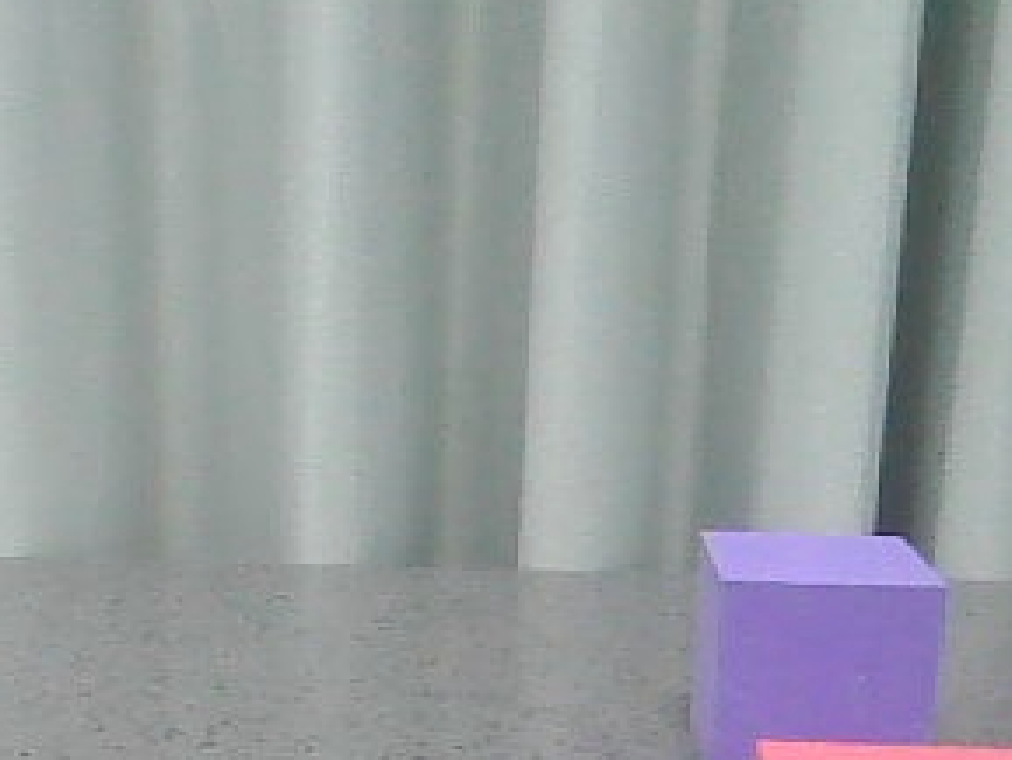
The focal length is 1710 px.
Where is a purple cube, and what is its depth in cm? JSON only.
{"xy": [821, 625], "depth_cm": 46.7}
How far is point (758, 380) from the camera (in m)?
0.71
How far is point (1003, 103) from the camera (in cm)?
66.8
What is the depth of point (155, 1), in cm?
69.4
